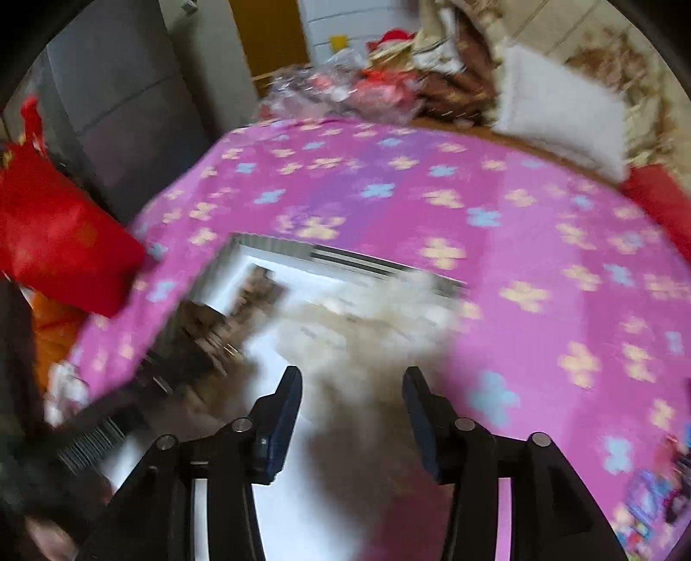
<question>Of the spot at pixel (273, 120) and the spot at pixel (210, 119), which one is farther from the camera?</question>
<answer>the spot at pixel (210, 119)</answer>
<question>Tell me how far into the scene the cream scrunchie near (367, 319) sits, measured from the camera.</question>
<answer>19.9 centimeters</answer>
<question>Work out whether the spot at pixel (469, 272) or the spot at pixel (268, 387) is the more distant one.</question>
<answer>the spot at pixel (469, 272)</answer>
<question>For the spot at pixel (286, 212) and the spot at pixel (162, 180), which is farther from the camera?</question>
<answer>the spot at pixel (162, 180)</answer>
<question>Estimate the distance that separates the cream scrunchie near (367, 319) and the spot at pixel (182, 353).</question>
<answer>13.1 centimeters</answer>
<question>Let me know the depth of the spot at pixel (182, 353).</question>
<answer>13.0 centimeters</answer>
